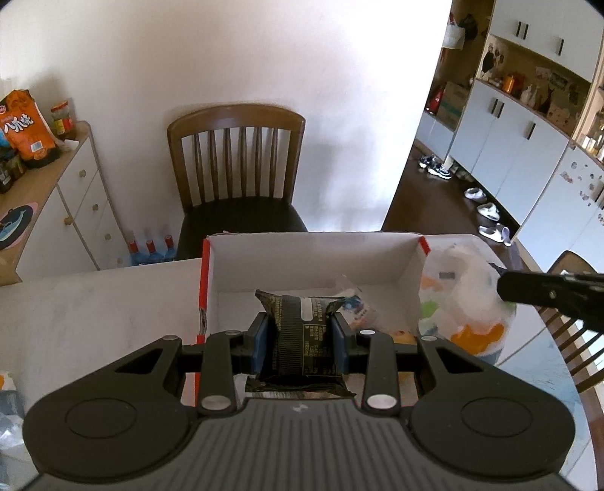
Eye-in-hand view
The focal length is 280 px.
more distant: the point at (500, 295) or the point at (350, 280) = The point at (350, 280).
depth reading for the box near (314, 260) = 0.359 m.
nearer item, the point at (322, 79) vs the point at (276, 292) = The point at (276, 292).
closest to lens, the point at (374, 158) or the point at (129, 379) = The point at (129, 379).
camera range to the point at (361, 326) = 0.333 m.
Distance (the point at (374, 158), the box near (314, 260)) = 0.946 m.
